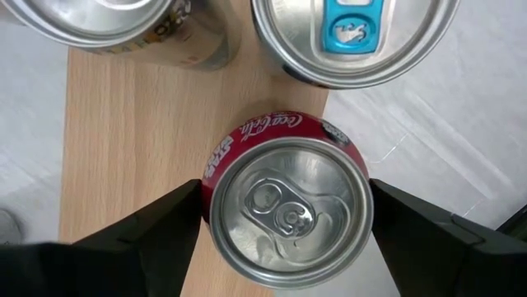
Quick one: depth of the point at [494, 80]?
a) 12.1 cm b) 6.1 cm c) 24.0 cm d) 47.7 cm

c)

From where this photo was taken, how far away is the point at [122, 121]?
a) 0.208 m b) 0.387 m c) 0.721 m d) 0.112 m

a)

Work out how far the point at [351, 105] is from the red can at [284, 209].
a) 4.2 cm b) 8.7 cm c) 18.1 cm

c)

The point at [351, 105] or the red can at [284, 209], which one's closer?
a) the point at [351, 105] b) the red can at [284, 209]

b)

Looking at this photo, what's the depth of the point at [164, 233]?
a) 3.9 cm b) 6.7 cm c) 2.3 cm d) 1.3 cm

b)

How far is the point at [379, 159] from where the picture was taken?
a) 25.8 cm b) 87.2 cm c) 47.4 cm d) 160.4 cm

a)

